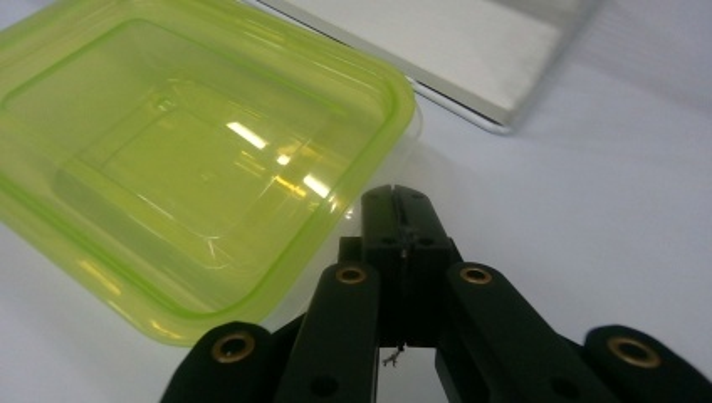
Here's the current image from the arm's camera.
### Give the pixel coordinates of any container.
(193,158)

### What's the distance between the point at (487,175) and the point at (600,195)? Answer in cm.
5.1

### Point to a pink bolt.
pink bolt not visible

